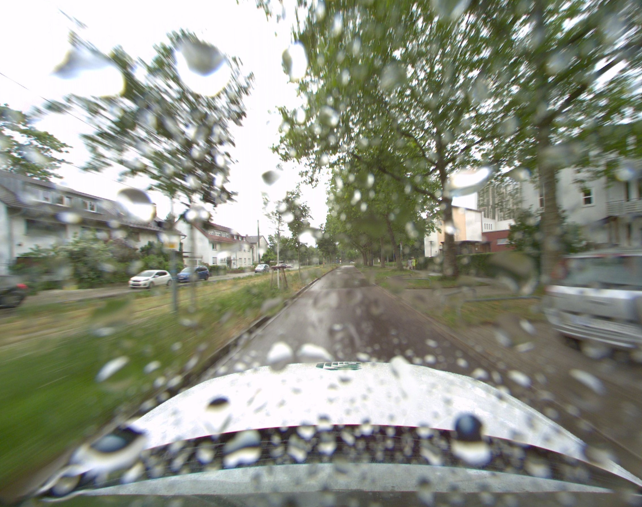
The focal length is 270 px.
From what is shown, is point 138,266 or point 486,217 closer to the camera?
point 138,266

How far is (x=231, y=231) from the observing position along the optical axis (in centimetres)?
6921

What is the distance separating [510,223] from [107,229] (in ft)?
125

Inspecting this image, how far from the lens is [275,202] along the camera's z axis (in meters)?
13.5

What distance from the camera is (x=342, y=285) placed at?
57.5 ft

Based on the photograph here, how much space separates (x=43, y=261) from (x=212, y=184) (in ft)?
90.3

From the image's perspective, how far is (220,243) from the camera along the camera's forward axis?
5581 cm

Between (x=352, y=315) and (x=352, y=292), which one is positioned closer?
(x=352, y=315)

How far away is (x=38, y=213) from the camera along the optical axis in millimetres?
23009

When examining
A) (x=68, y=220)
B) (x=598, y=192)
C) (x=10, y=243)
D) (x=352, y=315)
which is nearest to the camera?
(x=352, y=315)

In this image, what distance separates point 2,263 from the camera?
70.6 ft

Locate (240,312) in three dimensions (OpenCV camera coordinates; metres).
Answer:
(-2.28, 1.68, 7.97)

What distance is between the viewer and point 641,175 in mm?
16919

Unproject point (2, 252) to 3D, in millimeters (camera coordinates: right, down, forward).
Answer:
(-23540, -56, 21568)

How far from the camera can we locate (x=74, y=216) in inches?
1016

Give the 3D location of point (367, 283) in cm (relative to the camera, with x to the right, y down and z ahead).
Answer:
(331, 204, 1882)

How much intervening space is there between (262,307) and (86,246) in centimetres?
2033

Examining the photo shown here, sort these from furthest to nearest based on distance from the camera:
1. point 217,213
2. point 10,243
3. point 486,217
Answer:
point 486,217 > point 10,243 > point 217,213

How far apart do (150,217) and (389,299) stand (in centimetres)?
4153

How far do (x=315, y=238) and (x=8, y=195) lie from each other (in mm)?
30000

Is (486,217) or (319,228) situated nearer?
(319,228)

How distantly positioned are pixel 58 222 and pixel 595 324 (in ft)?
113

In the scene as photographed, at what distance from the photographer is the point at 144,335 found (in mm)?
4489
